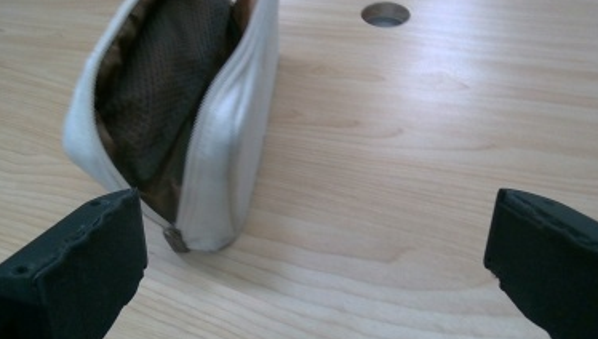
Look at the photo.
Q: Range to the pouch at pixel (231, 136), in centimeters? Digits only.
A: 14.7
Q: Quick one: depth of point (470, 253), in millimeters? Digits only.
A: 207
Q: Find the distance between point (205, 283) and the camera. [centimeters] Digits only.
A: 20.3
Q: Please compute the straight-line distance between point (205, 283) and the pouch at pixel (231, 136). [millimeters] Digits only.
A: 103
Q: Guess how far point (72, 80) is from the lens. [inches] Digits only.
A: 12.9
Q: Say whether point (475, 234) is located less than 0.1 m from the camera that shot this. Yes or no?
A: No.
